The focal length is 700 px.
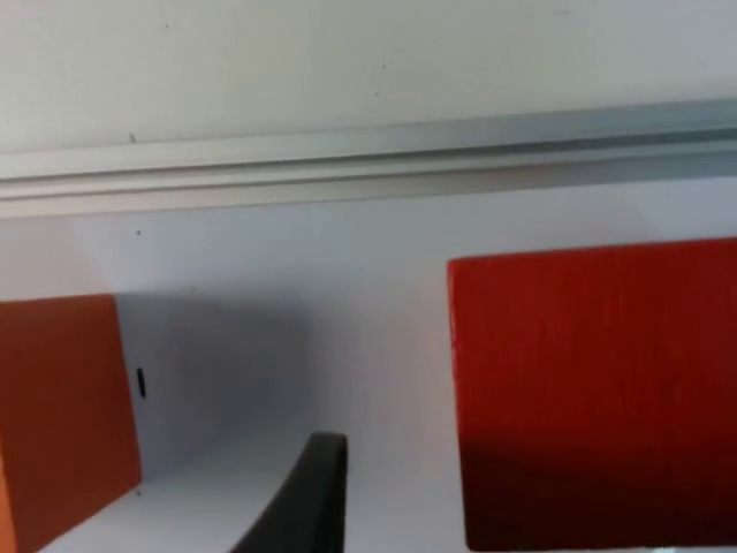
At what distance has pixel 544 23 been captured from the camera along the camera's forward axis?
0.544 feet

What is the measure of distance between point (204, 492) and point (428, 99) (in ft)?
0.376

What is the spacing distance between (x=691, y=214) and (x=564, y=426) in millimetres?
74

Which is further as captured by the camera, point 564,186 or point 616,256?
point 564,186

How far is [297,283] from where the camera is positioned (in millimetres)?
176

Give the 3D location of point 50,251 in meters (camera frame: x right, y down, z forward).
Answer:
(-0.083, -0.012, 0.186)

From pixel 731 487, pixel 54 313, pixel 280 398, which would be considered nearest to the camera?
pixel 731 487

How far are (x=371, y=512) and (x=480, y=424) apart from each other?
0.071 m

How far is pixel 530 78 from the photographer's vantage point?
166 millimetres

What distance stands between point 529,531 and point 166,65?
0.142 m

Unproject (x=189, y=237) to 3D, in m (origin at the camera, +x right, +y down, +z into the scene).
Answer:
(-0.045, -0.015, 0.180)

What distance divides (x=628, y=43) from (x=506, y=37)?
0.028 meters

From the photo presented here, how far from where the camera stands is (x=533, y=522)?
0.376 ft

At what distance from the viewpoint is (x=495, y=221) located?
16.7cm

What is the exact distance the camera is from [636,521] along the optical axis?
0.112 m

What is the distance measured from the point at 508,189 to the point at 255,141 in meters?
0.064

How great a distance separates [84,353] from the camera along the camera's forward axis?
164 mm

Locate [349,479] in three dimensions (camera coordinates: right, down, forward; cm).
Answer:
(-0.2, 2.6, 9.8)

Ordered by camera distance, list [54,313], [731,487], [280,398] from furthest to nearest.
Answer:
[280,398] > [54,313] > [731,487]

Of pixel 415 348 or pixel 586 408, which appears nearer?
pixel 586 408

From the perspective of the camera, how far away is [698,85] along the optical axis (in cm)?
15.9

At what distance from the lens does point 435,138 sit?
0.168 metres
